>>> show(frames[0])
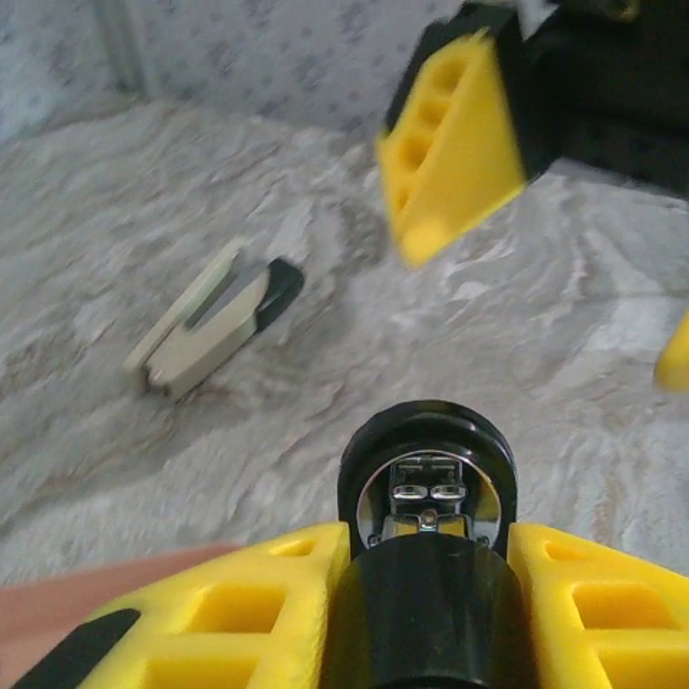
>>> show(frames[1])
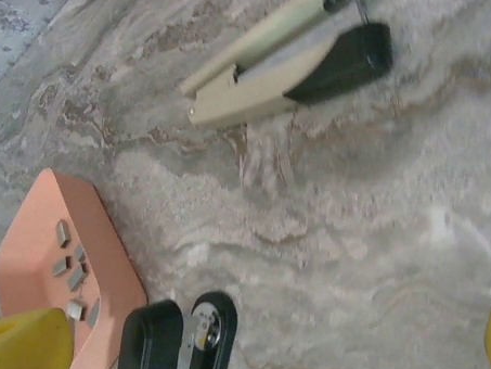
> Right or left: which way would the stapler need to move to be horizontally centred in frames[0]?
right
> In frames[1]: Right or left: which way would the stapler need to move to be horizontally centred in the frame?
left
